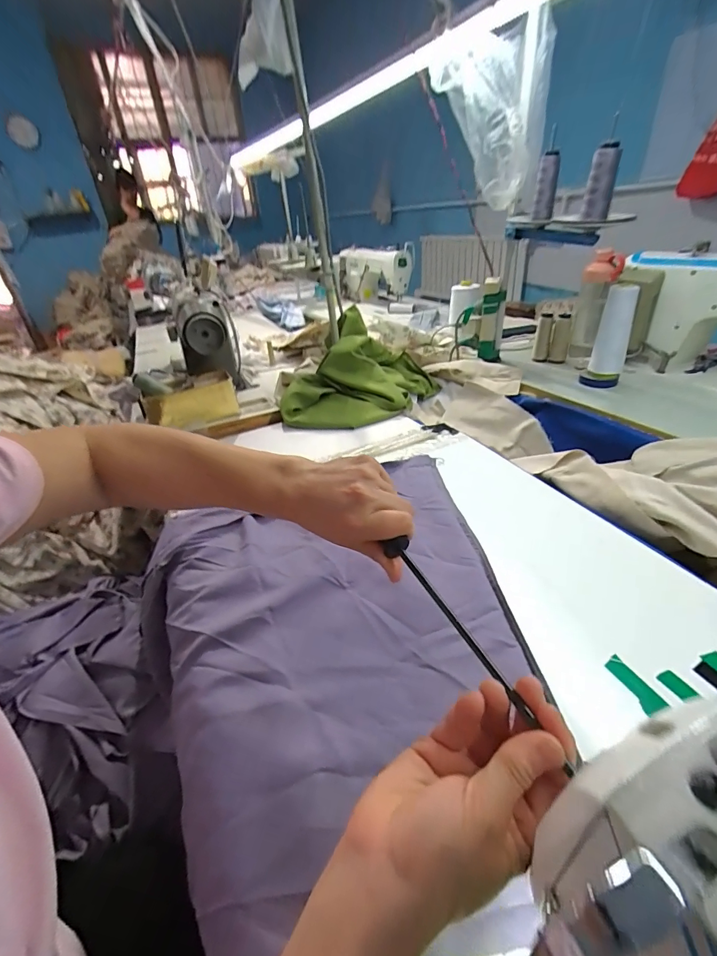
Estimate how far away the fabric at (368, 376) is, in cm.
92.4
